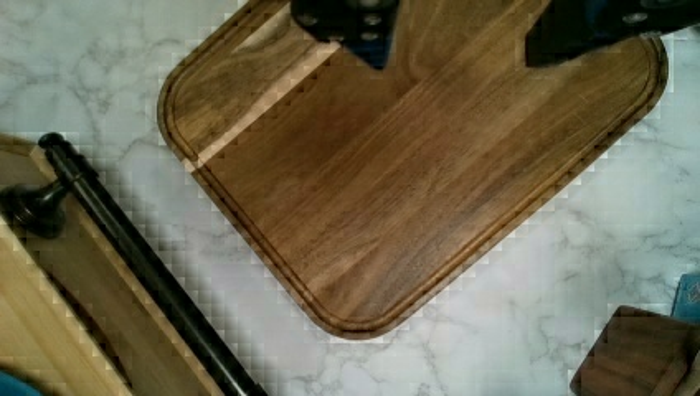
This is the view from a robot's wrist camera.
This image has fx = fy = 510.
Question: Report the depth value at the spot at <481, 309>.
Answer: about 0.446 m

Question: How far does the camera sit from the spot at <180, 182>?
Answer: about 0.482 m

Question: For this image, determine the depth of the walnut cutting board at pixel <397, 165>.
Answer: about 0.451 m

